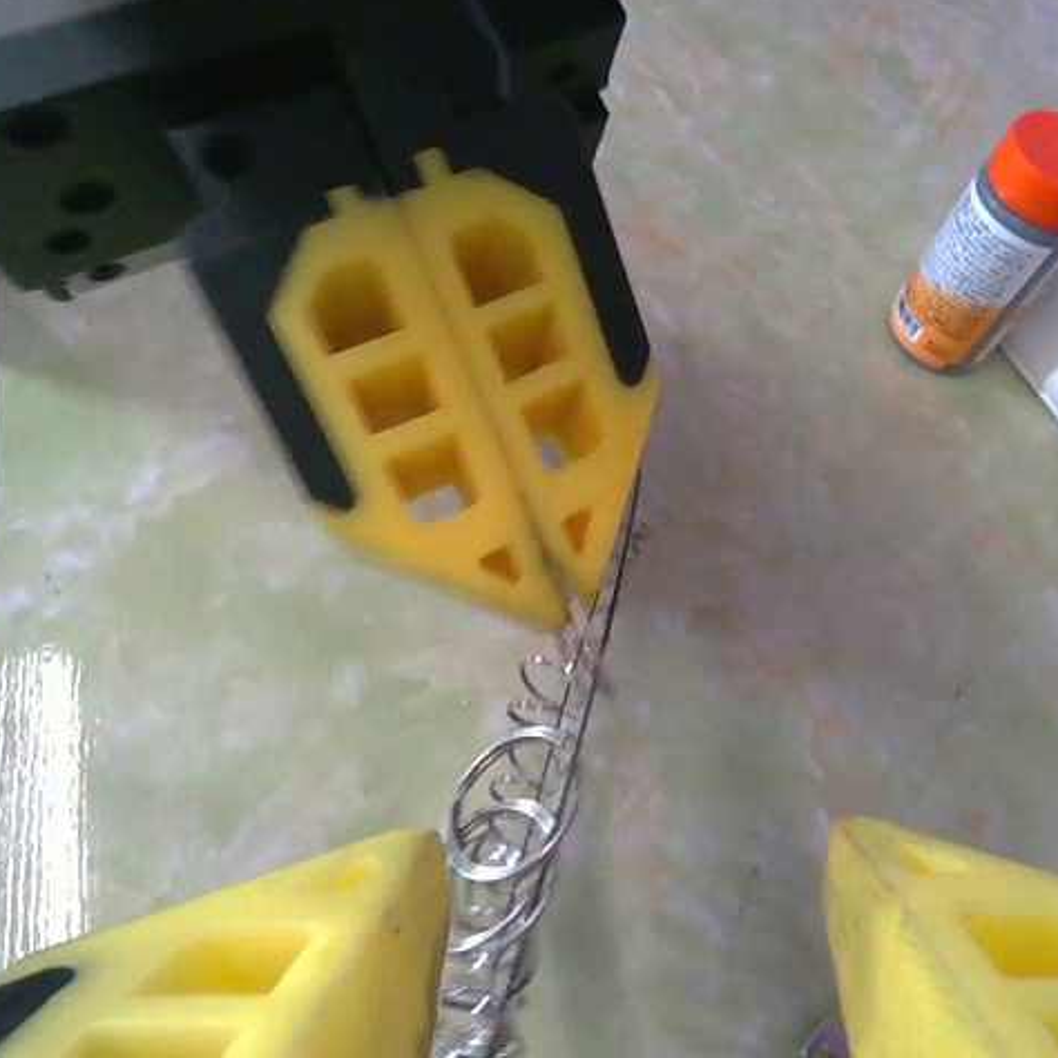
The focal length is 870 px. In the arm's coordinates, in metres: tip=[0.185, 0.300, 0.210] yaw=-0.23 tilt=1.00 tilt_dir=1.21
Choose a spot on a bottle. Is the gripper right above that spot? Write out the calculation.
Bottle: at (1052, 177)
Spot straight below the gripper: (504, 986)
Gap right in the picture ~ 0.183 m
Gap up in the picture ~ 0.264 m
Picture right, in the arm's axes = (cos(yaw), sin(yaw)) = (cos(-0.23), sin(-0.23)) = (0.974, -0.228)
Picture up, in the arm's axes = (-sin(yaw), cos(yaw)) = (0.228, 0.974)
Move = gap right * picture right + gap up * picture up = 0.183 * (0.974, -0.228) + 0.264 * (0.228, 0.974) = (0.238, 0.215) m
Goal = tip + move = (0.185, 0.300) + (0.238, 0.215) = (0.423, 0.515) m
Length of the move = sqrt(0.238**2 + 0.215**2) = 0.321 m
Lined up (within 0.02 m)? 0.321 >= 0.02, so no
